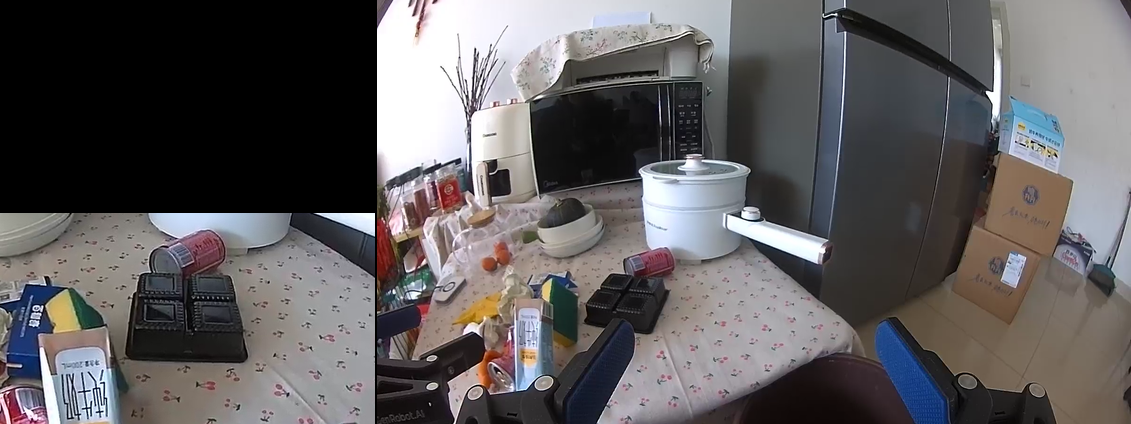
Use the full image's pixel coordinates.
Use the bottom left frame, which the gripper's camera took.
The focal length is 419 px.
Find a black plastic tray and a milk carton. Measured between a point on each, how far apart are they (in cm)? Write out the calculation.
Black plastic tray: at (187, 325), depth ≈ 38.4 cm
Milk carton: at (85, 420), depth ≈ 26.8 cm
Gap across the image ≈ 9.7 cm
Depth gap = 38.4 - 26.8 = 11.6 cm
Distance = √(gap across the image² + depth gap²) = √(9.7² + 11.6²) = 15.1 cm
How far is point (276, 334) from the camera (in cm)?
41.7
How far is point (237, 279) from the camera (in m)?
0.507
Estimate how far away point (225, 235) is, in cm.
53.3
